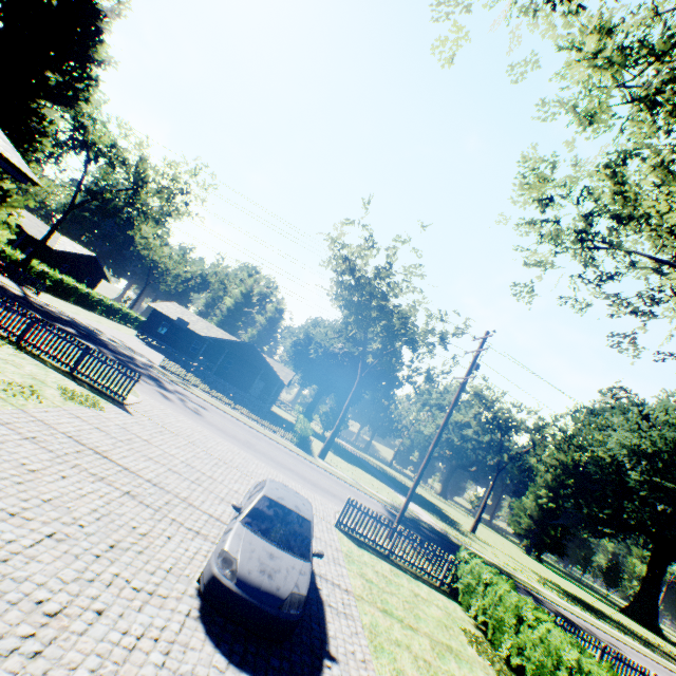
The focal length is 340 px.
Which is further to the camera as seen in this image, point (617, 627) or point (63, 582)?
point (617, 627)

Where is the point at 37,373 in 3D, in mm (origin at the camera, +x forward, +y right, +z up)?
(11797, -10488, -1235)

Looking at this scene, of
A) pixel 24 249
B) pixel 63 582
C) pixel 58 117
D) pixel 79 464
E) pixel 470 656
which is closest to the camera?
pixel 63 582

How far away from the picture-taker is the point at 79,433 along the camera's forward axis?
9.22m

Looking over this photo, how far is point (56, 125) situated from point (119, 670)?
20845 mm

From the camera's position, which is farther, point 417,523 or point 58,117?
point 417,523

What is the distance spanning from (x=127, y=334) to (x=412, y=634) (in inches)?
1717

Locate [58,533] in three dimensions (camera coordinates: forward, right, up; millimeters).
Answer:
(5453, -4507, -3161)

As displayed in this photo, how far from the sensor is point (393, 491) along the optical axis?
127 ft

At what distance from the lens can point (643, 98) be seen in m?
10.6

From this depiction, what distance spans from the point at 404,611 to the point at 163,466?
831cm

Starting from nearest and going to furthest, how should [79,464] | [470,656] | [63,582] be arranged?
[63,582], [79,464], [470,656]

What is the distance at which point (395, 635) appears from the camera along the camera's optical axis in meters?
8.30

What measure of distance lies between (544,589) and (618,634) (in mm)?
6760

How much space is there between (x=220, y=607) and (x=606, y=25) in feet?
66.0

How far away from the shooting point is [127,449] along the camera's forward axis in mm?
9938

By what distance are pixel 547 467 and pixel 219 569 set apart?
152 ft

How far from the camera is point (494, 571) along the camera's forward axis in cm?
1299

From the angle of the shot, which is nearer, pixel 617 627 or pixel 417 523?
pixel 417 523

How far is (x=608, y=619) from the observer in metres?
36.3

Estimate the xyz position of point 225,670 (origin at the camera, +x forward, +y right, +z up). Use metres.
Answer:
(4.77, -1.59, -4.69)

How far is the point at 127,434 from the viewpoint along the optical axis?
433 inches

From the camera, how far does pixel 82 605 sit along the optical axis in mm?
4512
